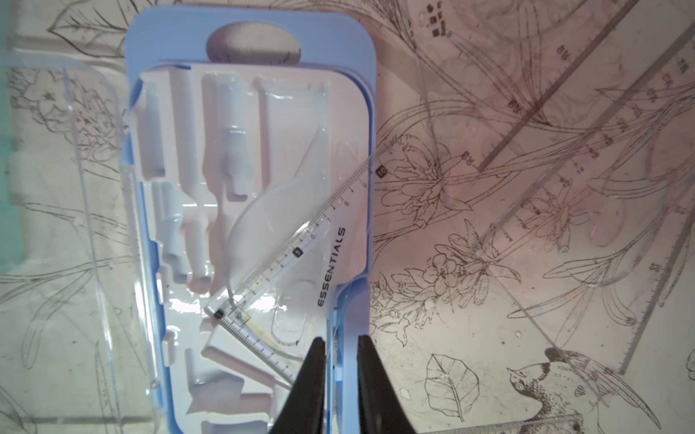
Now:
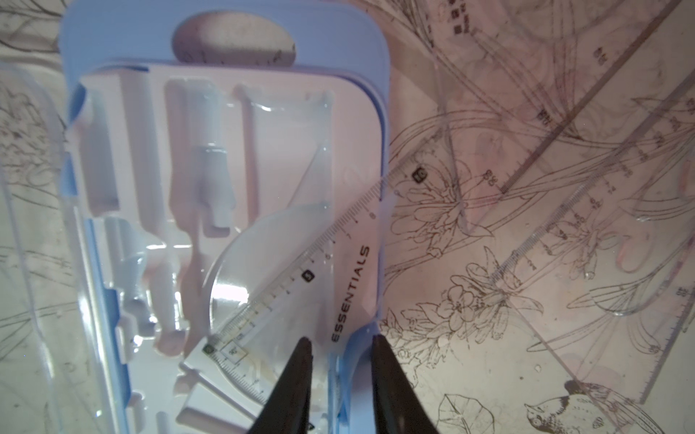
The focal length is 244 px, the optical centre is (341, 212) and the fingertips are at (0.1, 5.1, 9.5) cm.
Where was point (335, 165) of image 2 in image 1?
[331, 144]
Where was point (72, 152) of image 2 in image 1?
[131, 130]
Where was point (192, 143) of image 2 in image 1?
[219, 125]
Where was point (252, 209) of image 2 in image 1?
[265, 179]
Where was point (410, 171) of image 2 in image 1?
[397, 151]
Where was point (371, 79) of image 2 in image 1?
[360, 72]
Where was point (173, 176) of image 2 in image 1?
[206, 150]
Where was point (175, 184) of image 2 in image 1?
[207, 156]
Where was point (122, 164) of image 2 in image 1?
[168, 140]
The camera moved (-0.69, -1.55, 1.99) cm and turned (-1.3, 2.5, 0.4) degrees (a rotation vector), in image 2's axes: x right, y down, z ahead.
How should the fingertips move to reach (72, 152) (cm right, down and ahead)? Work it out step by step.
Same point in image 1: (131, 130)
Lens distortion: small
Corrected for the turn = (131, 130) rotated by (1.3, -2.5, -0.4) degrees = (109, 122)
Shift in x = 109 - 72 = 37 px
Pixels from centre = 109 - 341 = -232 px
Depth = (focal length * move right - pixels from centre * move ahead) / shift = (244 * (-0.69) - (-232) * 1.99) / 37 = (-168.36 - (-461.68)) / 37 = 293.32 / 37 = 7.9 cm
Right of the camera: about -8.7 cm
Down from the camera: about -1.8 cm
From the fingertips = (right, down, depth) - fingertips = (-8.7, -1.8, 7.9) - (0.1, 5.1, 9.5) = (-8.8, -6.9, -1.6) cm
Between the fingers? no
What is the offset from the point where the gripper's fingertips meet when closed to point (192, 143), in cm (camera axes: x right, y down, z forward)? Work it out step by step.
Same point in image 1: (219, 125)
Lens distortion: small, but non-square pixels can throw off triangulation
Estimated depth: about 9.0 cm
Right of the camera = (x - centre x) * depth / focal length = (192 - 341) * 9.0 / 244 = -5.5 cm
Down from the camera = (y - centre y) * depth / focal length = (143 - 212) * 9.0 / 244 = -2.5 cm
From the fingertips = (right, down, depth) - fingertips = (-5.5, -2.5, 9.0) - (0.1, 5.1, 9.5) = (-5.6, -7.6, -0.5) cm
Between the fingers? no
